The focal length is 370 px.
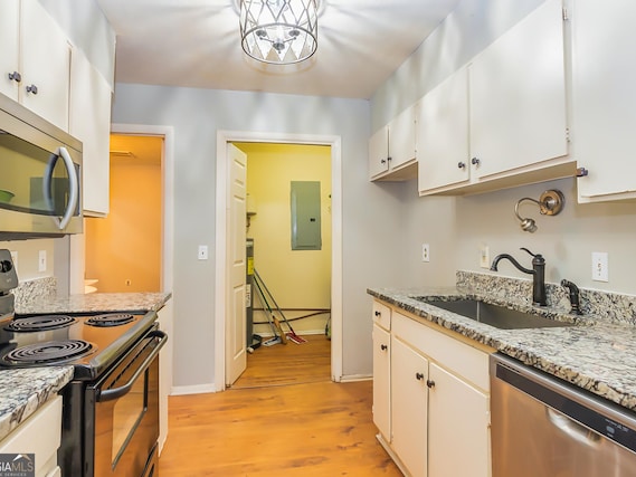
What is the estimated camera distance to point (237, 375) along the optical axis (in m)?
3.11

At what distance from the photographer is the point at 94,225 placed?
523cm

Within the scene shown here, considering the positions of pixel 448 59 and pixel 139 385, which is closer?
pixel 139 385

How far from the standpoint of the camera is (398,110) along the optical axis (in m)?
2.62

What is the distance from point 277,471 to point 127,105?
8.89 ft

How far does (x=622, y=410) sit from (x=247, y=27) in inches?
77.1

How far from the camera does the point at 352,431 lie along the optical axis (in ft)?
7.43

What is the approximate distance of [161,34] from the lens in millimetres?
2219

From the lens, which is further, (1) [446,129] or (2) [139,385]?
(1) [446,129]

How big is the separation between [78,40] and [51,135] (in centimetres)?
76

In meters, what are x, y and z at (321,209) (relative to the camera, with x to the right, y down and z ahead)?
(0.04, -0.37, 4.66)

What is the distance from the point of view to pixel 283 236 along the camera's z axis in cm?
461

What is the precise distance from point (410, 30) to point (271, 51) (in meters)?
0.83

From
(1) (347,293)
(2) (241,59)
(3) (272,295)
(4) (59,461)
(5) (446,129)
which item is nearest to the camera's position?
(4) (59,461)

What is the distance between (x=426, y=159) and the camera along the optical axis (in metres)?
2.07

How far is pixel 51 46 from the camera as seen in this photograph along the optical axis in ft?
4.70

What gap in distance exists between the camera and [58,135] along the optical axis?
4.45 feet

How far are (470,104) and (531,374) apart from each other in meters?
1.22

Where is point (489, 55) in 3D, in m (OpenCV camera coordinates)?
(0.72, -0.77, 1.54)

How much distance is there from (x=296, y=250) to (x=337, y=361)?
1.85 meters

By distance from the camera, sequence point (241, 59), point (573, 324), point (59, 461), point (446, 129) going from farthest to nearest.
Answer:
point (241, 59), point (446, 129), point (573, 324), point (59, 461)

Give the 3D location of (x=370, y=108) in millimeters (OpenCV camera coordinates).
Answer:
(452, -1113, 3155)
